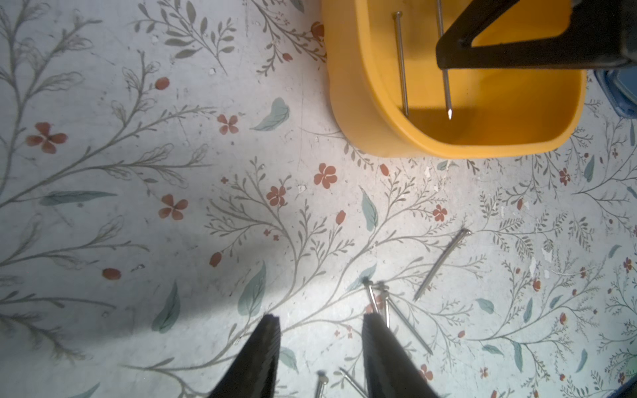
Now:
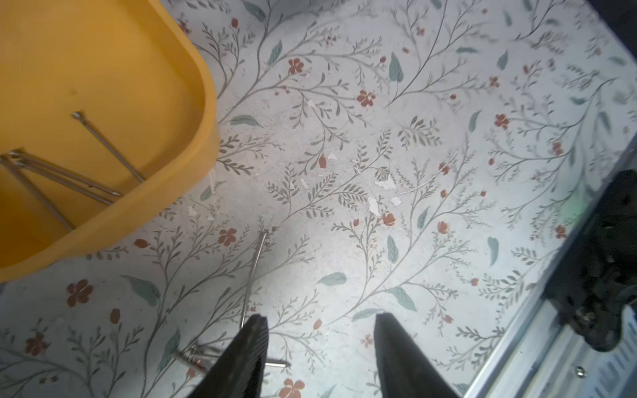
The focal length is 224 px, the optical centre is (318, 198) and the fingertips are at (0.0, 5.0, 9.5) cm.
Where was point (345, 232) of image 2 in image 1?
[508, 273]
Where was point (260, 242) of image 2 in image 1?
[457, 236]
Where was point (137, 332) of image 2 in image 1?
[349, 244]
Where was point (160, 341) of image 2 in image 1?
[360, 265]
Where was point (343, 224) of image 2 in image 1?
[510, 265]
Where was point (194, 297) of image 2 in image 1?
[397, 246]
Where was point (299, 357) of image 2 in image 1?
[439, 352]
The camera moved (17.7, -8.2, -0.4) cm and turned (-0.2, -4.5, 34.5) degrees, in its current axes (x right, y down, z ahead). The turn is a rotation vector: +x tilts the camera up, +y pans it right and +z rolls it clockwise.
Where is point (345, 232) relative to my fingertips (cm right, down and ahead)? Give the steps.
Match in image 1: (508, 273)
Lens distortion: small
Without the rotation = (508, 273) rotated by (0.2, 4.5, -34.5) degrees = (550, 142)
Shift in x = 550 - 345 = 205 px
Pixels from centre = 550 - 318 = 232 px
Depth = (focal length · move right - pixels from centre · move ahead) / shift = (224 · 17.7 - 232 · (-0.4)) / 205 = (3964.8 - (-92.8)) / 205 = 4057.6 / 205 = 19.8 cm
Right of the camera ≈ 2.4 cm
Down from the camera ≈ 2.8 cm
From the fingertips = (right, down, depth) - fingertips = (2.4, 2.8, 19.8) - (0.0, 5.0, 9.5) = (2.4, -2.2, 10.3) cm
Between the fingers? no
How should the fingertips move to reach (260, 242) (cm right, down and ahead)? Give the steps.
Match in image 1: (457, 236)
Lens distortion: small
Without the rotation = (457, 236) rotated by (0.2, 4.5, -34.5) degrees = (478, 142)
Shift in x = 478 - 260 = 218 px
Pixels from centre = 478 - 318 = 160 px
Depth = (focal length · move right - pixels from centre · move ahead) / shift = (224 · 17.7 - 160 · (-0.4)) / 218 = (3964.8 - (-64)) / 218 = 4028.8 / 218 = 18.5 cm
Right of the camera ≈ -4.8 cm
Down from the camera ≈ 3.4 cm
From the fingertips = (right, down, depth) - fingertips = (-4.8, 3.4, 18.5) - (0.0, 5.0, 9.5) = (-4.8, -1.6, 9.0) cm
Between the fingers? no
